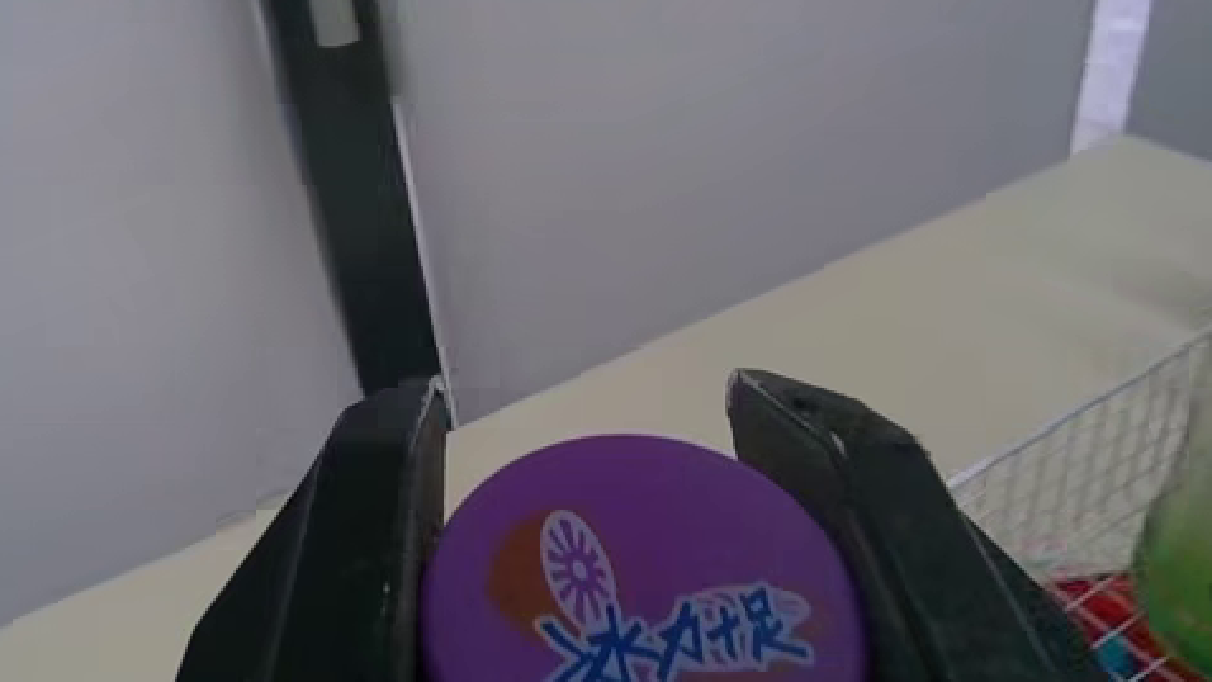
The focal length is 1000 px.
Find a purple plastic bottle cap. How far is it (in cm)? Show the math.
Position in the image: (642, 647)
Edges: (427, 674), (863, 674)
Apparent size = 863 - 427 = 436 px
Actual size ≈ 2.8 cm
Distance = focal length * actual size / apparent size = 1000 * 2.8 / 436 = 6.4 cm
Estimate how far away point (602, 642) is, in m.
0.065
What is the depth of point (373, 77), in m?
0.641
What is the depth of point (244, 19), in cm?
60.4
